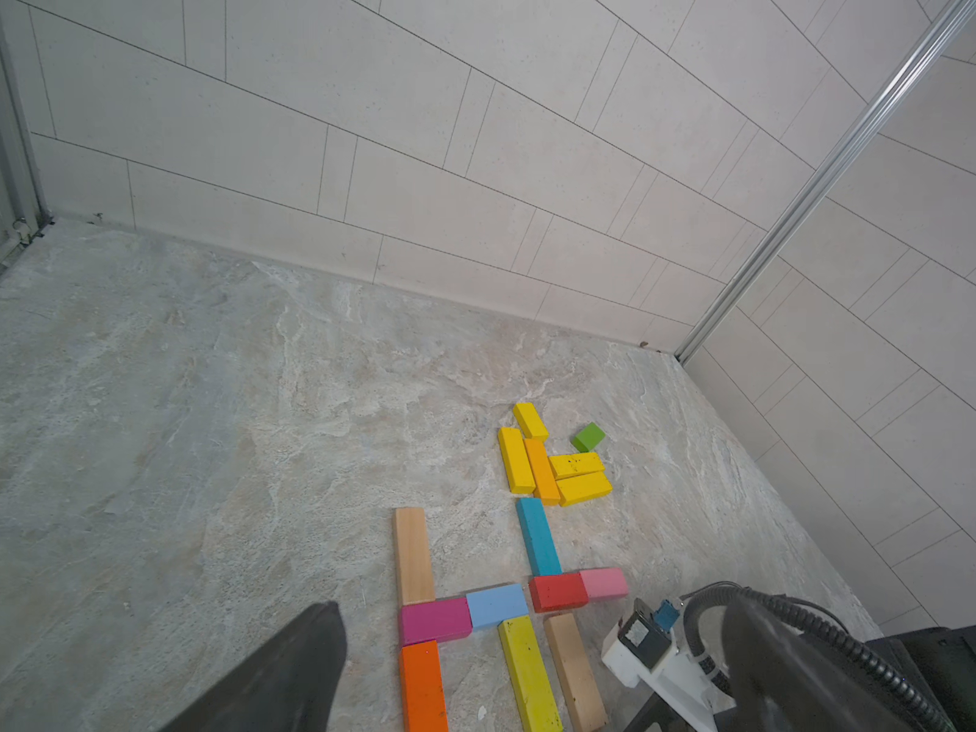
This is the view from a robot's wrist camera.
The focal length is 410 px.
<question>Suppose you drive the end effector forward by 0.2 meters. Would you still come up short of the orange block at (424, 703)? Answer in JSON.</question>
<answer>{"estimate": false}</answer>
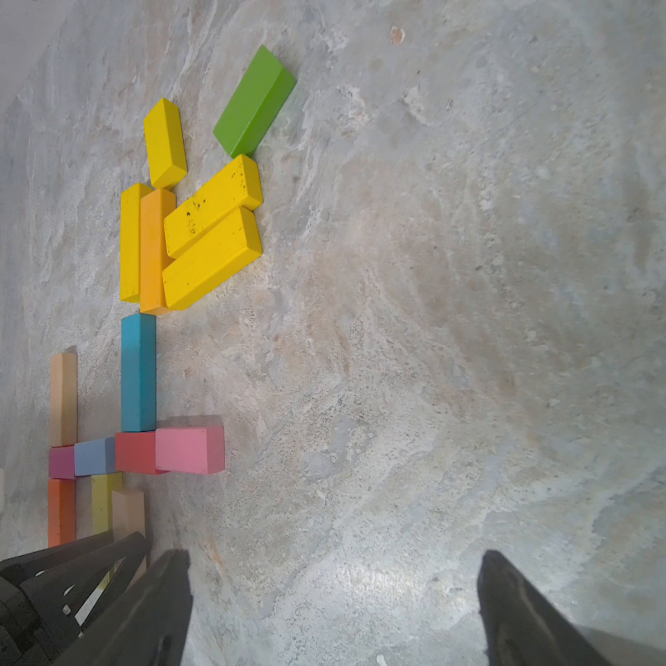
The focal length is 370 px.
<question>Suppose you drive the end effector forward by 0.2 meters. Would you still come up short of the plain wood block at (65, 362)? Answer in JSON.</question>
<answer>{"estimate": true}</answer>
